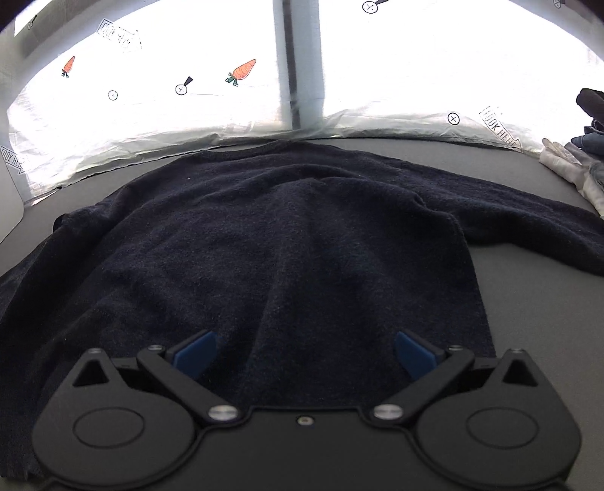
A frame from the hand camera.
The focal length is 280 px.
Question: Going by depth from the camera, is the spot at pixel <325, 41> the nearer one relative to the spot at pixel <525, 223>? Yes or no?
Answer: no

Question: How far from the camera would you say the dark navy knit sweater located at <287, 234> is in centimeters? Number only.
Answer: 23.5

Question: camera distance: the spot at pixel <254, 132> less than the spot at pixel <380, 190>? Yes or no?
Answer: no

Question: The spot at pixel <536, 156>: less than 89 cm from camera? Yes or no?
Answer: yes

